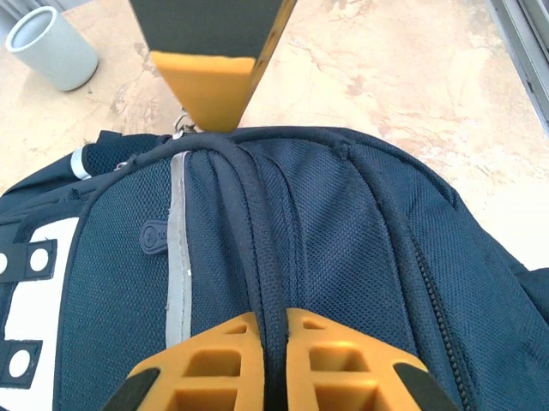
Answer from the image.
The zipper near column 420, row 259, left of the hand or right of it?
right
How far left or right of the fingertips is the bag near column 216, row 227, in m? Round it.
0.02 meters to the left
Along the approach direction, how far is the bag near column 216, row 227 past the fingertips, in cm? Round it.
4 centimeters
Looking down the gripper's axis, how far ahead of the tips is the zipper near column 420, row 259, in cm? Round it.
2 centimeters
